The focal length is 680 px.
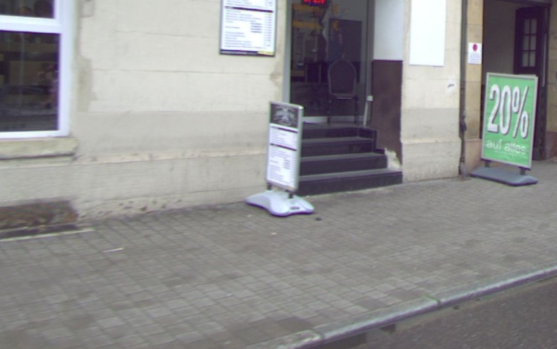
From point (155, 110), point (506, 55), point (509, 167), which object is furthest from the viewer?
point (506, 55)

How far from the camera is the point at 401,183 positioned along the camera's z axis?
29.5 ft

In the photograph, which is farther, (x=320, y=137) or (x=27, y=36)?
(x=320, y=137)

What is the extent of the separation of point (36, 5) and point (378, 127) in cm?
469

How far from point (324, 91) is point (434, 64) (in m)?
1.98

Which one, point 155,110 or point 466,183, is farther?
point 466,183

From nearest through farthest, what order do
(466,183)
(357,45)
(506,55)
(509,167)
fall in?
(466,183), (509,167), (357,45), (506,55)

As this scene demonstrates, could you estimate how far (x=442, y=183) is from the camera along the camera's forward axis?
362 inches

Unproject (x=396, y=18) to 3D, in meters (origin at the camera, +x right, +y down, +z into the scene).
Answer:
(1.61, -2.04, 9.06)

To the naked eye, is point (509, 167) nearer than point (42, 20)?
No

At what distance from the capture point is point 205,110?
295 inches

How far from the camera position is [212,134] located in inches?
298

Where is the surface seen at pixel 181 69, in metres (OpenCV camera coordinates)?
(-0.99, -1.06, 7.27)

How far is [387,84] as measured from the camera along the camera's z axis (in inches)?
363

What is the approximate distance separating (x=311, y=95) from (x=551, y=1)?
460cm

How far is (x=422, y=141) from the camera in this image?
30.5 feet

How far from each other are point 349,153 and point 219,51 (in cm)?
257

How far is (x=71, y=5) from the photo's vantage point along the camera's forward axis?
6823mm

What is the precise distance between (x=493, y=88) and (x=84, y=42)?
5.87 meters

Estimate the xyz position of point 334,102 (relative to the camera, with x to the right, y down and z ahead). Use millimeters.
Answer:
(969, -1190, 11759)

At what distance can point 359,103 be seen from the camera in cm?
995

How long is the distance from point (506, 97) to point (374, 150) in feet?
6.97

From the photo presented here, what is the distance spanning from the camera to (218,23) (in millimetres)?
7419
